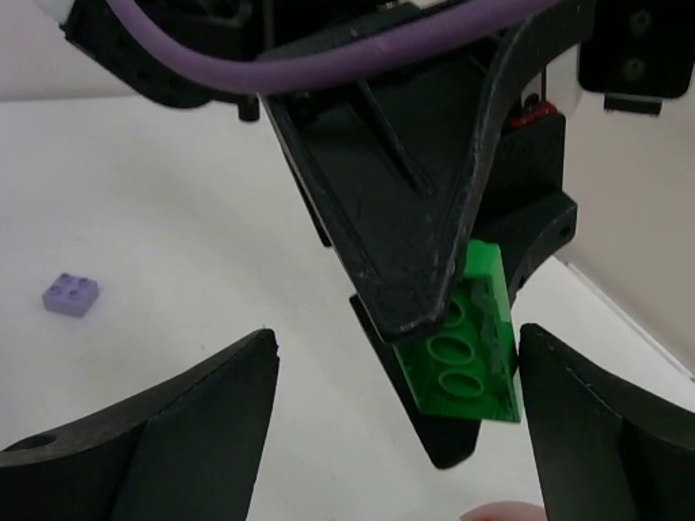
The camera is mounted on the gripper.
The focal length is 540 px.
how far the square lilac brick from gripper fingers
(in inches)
17.1
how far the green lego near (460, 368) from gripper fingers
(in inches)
0.8
